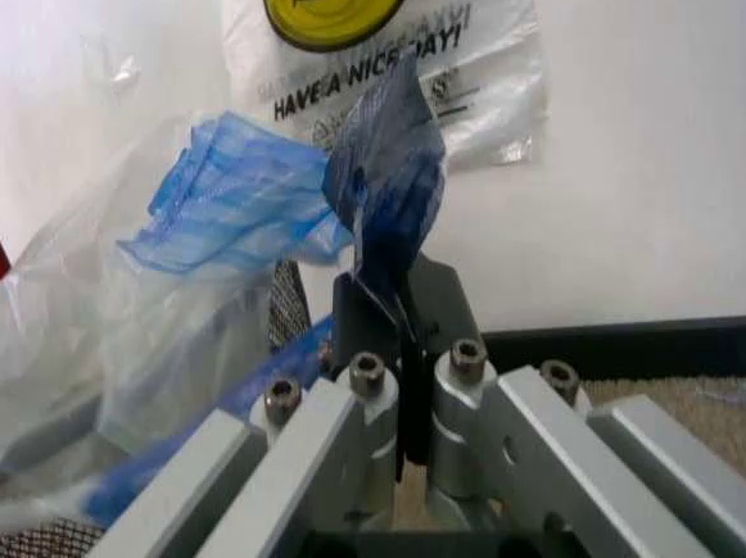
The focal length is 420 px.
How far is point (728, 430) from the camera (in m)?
0.368
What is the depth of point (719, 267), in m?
0.386
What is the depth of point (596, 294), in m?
0.432
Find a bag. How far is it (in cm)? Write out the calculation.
Pixel: (304, 7)
Opposite edges: (225, 56), (539, 56)
Span in pixels = 539 − 225 = 314 px
Actual span ≈ 33.1 cm
Distance = focal length × actual span / span in pixels = 420 × 33.1 / 314 = 44.3 cm
